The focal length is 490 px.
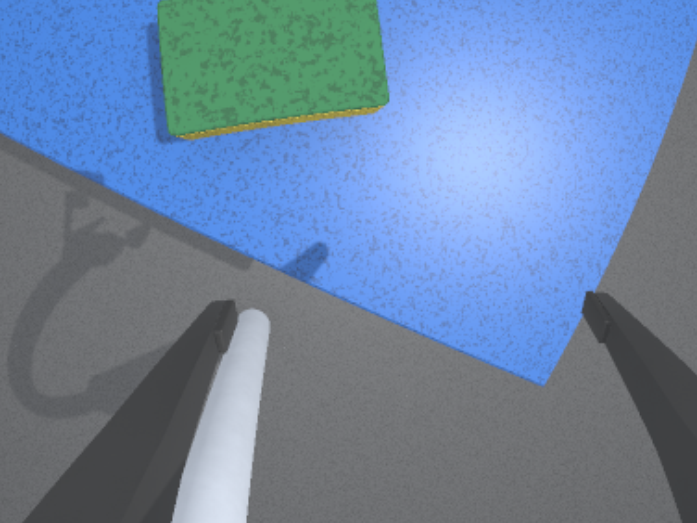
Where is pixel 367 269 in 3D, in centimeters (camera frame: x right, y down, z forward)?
(1.2, 0.5, 29.3)

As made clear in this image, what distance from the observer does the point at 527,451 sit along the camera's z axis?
1408mm

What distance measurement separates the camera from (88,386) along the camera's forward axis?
121.8cm

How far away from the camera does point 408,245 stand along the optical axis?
29.3cm

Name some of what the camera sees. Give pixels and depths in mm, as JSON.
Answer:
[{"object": "sponge", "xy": [271, 54], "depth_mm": 226}]

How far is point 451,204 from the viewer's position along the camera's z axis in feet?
0.955

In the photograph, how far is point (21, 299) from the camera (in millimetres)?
1153

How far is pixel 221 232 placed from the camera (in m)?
0.280

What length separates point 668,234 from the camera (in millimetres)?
1326

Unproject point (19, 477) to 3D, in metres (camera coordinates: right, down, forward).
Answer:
(-1.092, 0.703, 1.246)

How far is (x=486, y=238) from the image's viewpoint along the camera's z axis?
0.976 feet
